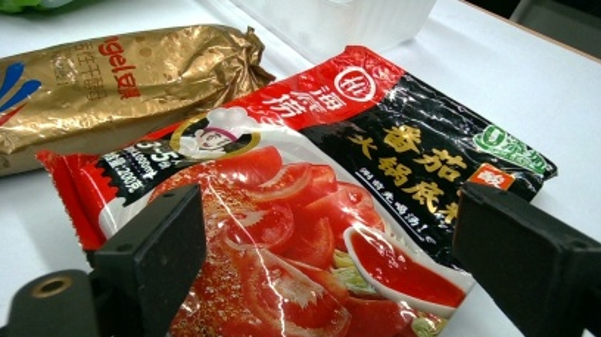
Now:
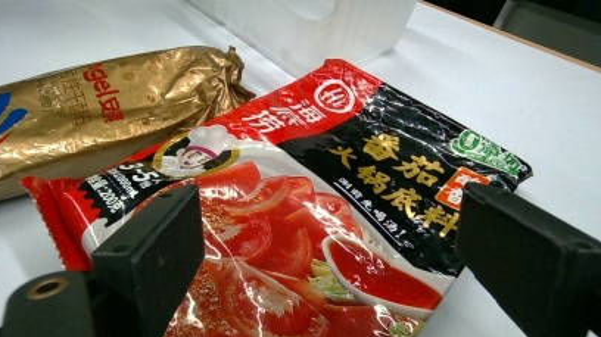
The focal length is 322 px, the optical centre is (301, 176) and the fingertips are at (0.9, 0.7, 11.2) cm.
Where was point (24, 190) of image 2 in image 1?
[39, 165]
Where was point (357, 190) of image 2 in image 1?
[378, 181]
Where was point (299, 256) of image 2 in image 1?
[322, 246]
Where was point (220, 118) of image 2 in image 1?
[239, 100]
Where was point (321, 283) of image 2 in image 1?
[344, 275]
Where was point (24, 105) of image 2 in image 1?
[38, 76]
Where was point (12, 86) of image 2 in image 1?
[26, 56]
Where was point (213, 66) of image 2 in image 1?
[233, 46]
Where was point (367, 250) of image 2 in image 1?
[389, 244]
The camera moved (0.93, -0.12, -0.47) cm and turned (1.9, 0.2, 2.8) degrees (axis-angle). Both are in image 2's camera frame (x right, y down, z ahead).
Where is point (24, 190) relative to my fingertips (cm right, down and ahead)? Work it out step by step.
Same point in image 1: (39, 165)
Lens distortion: small, but the shift is too small to rely on once the turn is undone
Depth by eye ≈ 15.5 cm
Right of the camera ≈ -13.5 cm
Down from the camera ≈ 0.7 cm
From the fingertips = (right, down, depth) - fingertips = (-13.5, 0.7, 15.5) - (0.9, 0.7, 11.2) = (-14.4, 0.0, 4.3) cm
Between the fingers? no
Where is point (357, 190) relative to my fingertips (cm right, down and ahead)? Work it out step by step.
Same point in image 1: (378, 181)
Lens distortion: small
Without the rotation = (378, 181) rotated by (-1.9, -0.2, -2.8) degrees = (377, 188)
Shift in x = 377 - 357 = 20 px
Pixels from centre = 377 - 301 = 76 px
Depth = (focal length × move right - pixels from centre × move ahead) / shift = (322 × 0.93 - 76 × (-0.47)) / 20 = (299.46 - (-35.72)) / 20 = 335.18 / 20 = 16.8 cm
Right of the camera = (x - centre x) × depth / focal length = (357 - 301) × 16.8 / 322 = 2.9 cm
Down from the camera = (y - centre y) × depth / focal length = (190 - 176) × 16.8 / 322 = 0.7 cm
From the fingertips = (right, down, depth) - fingertips = (2.9, 0.7, 16.8) - (0.9, 0.7, 11.2) = (2.0, 0.0, 5.6) cm
Between the fingers? no
